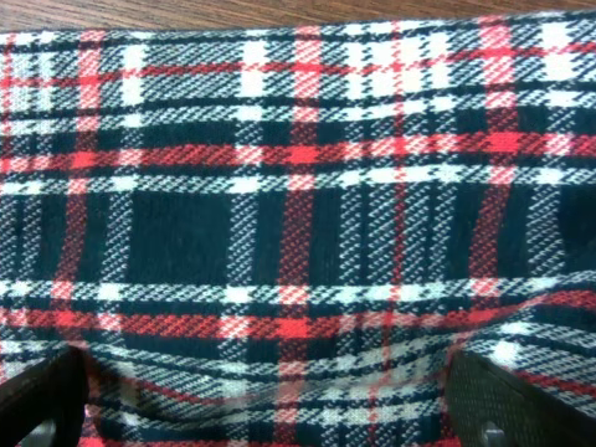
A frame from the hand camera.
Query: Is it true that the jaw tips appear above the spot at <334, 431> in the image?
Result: Yes.
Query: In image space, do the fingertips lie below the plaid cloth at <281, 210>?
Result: Yes.
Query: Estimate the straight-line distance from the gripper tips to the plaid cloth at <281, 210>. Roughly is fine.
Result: 4 cm away.
